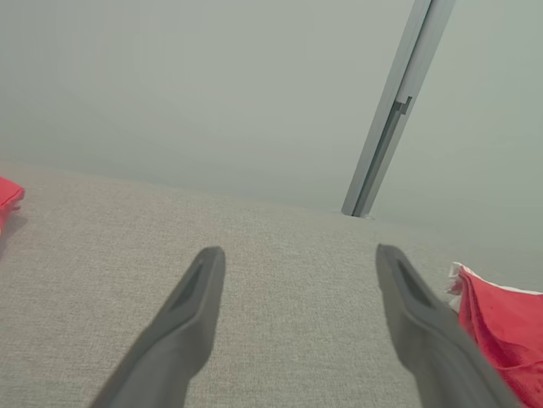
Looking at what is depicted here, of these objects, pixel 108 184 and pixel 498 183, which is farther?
pixel 498 183

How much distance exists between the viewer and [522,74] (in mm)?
717

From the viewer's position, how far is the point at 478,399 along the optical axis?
0.186 feet

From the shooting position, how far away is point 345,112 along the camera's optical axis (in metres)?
0.717

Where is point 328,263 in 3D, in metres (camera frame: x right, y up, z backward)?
(0.054, -0.057, -0.356)

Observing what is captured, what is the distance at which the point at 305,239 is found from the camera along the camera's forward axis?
395mm

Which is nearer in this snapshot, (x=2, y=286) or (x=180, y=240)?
(x=2, y=286)

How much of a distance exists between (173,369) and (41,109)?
0.712 metres

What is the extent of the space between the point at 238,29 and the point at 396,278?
632 mm

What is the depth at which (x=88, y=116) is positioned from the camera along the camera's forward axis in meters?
0.674

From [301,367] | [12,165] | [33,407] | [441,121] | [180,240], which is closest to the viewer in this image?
[33,407]

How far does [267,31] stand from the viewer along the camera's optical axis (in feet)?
2.114

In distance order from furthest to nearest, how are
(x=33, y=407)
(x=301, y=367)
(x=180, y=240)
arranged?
1. (x=180, y=240)
2. (x=301, y=367)
3. (x=33, y=407)

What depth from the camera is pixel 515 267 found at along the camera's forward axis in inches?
18.19

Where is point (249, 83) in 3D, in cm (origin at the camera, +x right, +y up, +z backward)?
(-3.5, 20.6, -67.8)

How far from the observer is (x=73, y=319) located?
239mm

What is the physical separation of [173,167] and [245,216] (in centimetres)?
35.3

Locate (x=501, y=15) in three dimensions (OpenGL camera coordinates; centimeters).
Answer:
(41.6, 34.3, -66.8)

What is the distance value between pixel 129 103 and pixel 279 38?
0.272m

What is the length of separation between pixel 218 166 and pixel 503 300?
55.6cm

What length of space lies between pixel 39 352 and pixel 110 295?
0.056 meters

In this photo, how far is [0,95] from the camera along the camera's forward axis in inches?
25.36
